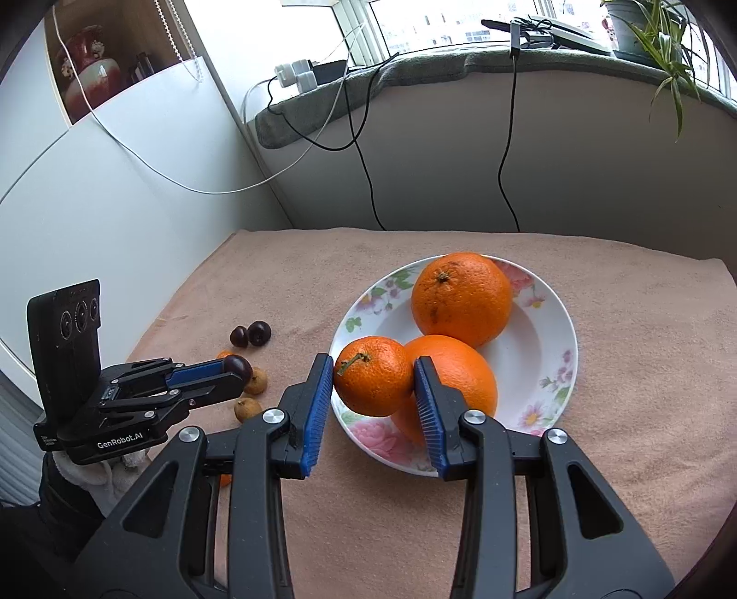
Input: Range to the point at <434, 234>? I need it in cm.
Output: Approximately 32.4 centimeters.
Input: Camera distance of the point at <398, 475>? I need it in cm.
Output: Approximately 15.9 centimeters.
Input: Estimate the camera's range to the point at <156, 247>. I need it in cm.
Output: Approximately 39.0 centimeters.
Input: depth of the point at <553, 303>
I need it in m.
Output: Approximately 0.175 meters.
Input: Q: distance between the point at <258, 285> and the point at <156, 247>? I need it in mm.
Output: Approximately 233 millimeters.
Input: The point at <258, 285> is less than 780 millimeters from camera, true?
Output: Yes.
